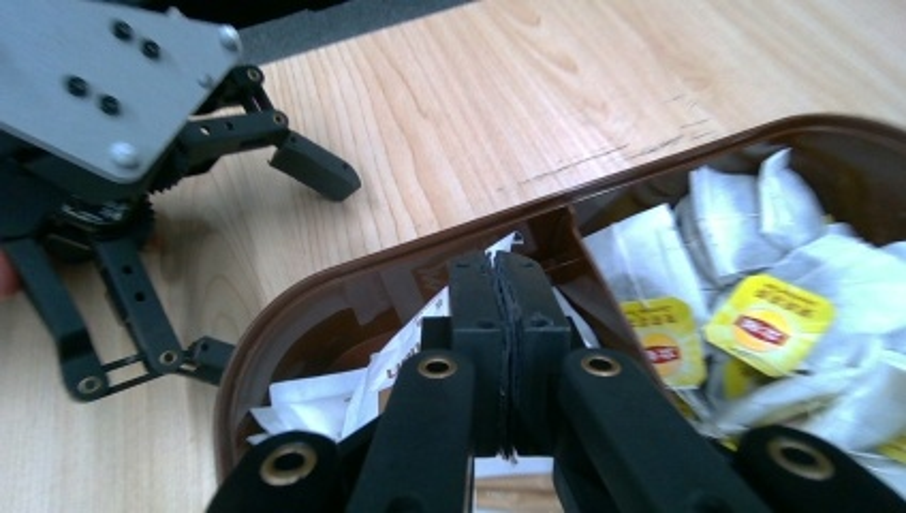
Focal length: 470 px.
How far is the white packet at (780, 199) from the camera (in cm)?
17.8
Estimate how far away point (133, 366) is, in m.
0.177
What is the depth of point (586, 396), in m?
0.064
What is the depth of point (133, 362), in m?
0.154
